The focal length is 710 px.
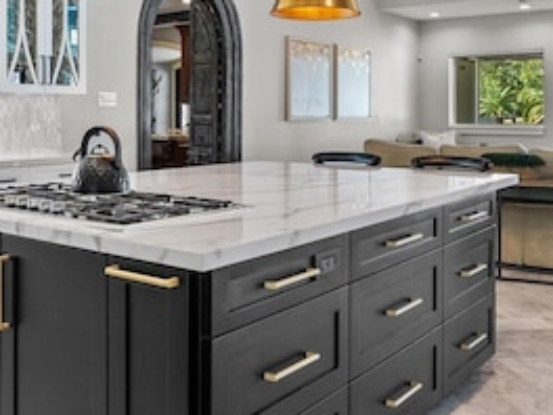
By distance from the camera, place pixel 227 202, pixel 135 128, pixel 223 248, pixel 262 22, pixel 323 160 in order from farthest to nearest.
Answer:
pixel 262 22 → pixel 135 128 → pixel 323 160 → pixel 227 202 → pixel 223 248

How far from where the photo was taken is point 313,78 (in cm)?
814

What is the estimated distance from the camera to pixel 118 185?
2422 millimetres

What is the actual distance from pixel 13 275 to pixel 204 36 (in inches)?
216

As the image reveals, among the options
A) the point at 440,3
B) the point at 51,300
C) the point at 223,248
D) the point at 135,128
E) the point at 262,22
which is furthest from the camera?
the point at 440,3

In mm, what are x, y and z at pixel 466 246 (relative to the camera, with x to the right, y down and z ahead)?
(770, 145, 3068)

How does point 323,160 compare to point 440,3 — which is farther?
point 440,3

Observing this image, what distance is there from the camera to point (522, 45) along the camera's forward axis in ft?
32.1

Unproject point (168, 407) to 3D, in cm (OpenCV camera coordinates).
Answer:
(-25, 45, 170)

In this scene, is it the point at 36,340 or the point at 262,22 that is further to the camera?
the point at 262,22

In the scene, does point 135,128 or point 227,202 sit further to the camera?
point 135,128

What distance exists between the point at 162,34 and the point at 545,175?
6534 mm

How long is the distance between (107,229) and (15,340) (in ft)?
1.61

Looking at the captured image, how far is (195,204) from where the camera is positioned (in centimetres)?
226

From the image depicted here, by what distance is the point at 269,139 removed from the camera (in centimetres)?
754

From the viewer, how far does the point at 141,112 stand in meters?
5.88

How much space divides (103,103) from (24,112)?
2.43 feet

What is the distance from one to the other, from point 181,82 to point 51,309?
9.63 metres

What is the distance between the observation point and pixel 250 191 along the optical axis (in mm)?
2663

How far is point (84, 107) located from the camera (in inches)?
214

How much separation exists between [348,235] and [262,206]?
11.5 inches

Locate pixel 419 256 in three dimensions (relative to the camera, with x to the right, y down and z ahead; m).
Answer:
(0.50, 0.16, 2.65)

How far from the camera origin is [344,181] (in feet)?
10.0
